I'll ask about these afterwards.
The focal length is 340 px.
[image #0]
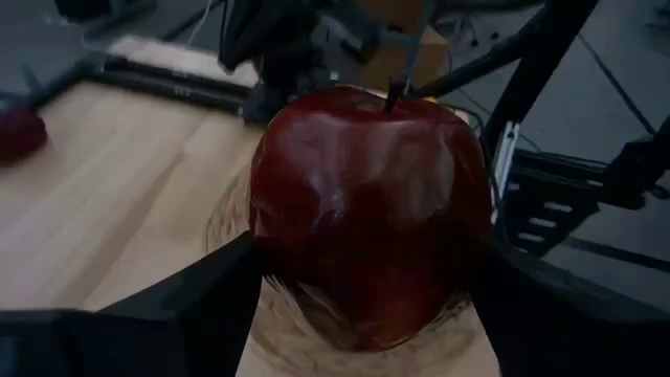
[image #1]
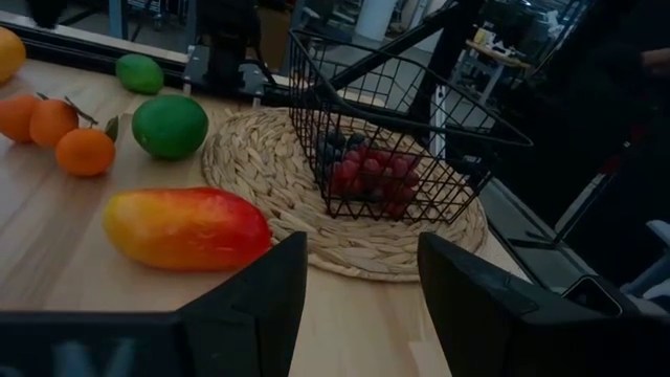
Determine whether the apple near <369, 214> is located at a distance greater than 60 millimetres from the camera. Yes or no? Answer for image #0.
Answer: Yes
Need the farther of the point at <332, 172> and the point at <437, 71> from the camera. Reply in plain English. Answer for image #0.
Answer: Between the point at <437, 71> and the point at <332, 172>, the one that lies farther from the camera is the point at <437, 71>.
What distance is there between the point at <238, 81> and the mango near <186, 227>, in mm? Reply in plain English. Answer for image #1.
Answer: The 3D distance between the point at <238, 81> and the mango near <186, 227> comes to 389 millimetres.
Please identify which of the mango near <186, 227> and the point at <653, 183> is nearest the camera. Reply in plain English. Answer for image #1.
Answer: Of the mango near <186, 227> and the point at <653, 183>, the shallower in depth is the mango near <186, 227>.
